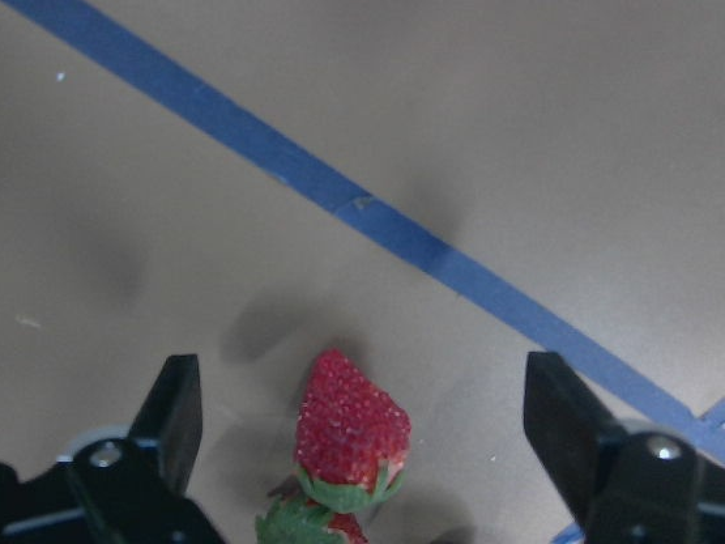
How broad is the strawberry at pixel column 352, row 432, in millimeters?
roughly 28 mm
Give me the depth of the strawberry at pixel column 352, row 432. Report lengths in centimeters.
roughly 14.9 cm
